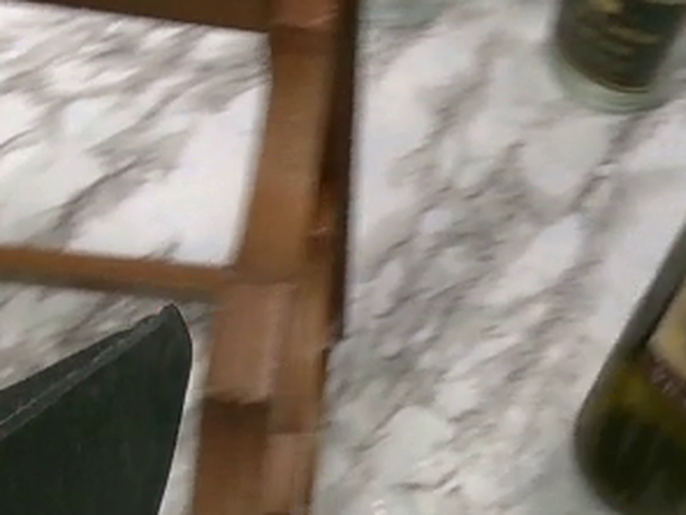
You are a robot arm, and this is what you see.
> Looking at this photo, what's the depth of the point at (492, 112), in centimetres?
53.4cm
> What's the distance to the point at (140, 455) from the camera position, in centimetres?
13.7cm
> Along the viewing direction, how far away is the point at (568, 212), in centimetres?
50.4cm
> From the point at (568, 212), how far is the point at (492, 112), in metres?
0.078m
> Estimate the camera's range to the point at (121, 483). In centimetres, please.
13.1cm
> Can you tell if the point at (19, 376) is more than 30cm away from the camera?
Yes
